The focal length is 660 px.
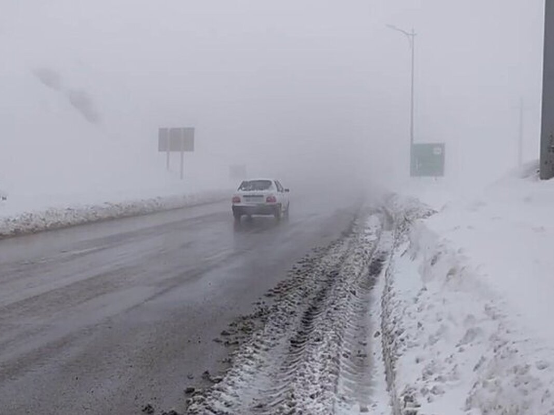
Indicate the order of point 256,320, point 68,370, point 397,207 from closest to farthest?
point 68,370 → point 256,320 → point 397,207

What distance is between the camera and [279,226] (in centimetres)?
2217

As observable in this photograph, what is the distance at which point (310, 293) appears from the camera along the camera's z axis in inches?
403

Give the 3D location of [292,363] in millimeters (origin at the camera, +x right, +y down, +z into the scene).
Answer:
(156, 1558, 6610)

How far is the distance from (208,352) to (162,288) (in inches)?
144

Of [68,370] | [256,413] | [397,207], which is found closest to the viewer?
[256,413]

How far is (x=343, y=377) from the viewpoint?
622 cm

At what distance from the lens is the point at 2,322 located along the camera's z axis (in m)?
7.86

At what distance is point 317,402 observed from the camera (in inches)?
212

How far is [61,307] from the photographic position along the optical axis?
346 inches

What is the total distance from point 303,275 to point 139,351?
5359 mm

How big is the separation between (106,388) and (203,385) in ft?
2.74

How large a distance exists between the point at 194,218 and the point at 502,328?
67.9 feet

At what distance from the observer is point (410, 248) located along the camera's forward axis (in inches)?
471

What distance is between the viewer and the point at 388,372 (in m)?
6.18

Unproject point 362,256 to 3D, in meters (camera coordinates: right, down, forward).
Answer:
(1.88, 1.08, 14.48)

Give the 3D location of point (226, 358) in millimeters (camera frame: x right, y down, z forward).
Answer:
(-513, 1535, 6736)

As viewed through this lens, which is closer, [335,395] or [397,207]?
[335,395]

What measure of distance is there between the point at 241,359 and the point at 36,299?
3.93m

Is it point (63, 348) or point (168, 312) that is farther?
point (168, 312)

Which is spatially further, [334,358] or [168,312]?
[168,312]

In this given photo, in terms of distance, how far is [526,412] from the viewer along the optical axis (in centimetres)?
368

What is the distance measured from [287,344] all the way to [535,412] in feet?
13.0
